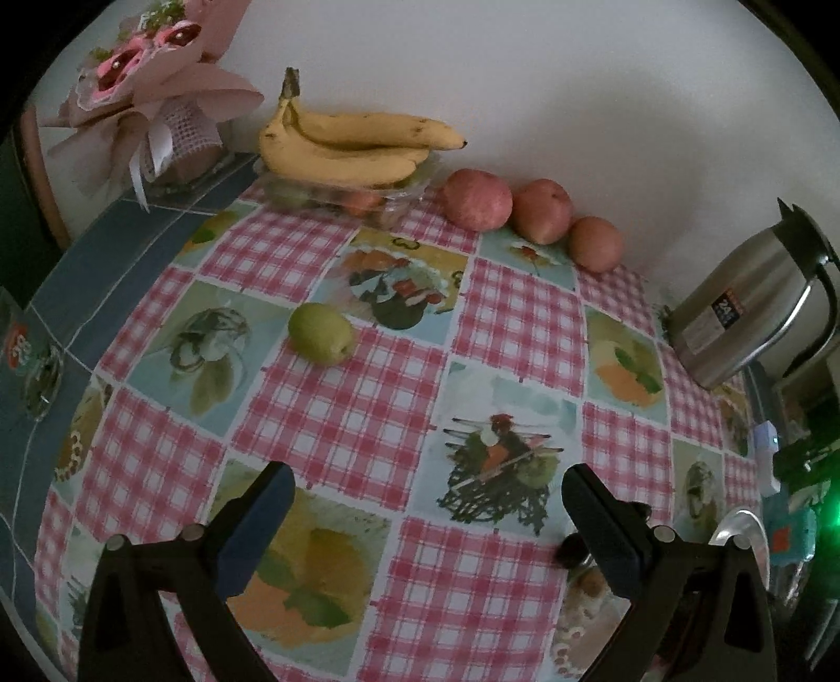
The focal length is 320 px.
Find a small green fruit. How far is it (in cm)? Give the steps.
Location: (320, 334)
Endpoints: (306, 360), (336, 310)
Span in pixels = √((336 - 306)² + (360 - 310)²) = 58 px
Actual span ≈ 3.9 cm
Distance = focal length · actual span / span in pixels = 320 · 3.9 / 58 = 21.5 cm
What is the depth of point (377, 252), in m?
0.285
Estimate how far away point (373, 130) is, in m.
0.256
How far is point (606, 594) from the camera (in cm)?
17.4
